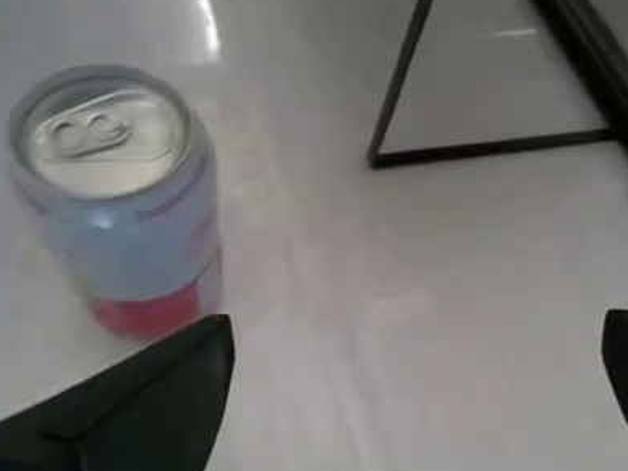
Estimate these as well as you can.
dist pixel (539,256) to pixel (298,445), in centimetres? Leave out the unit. 18
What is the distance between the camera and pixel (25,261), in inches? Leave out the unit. 11
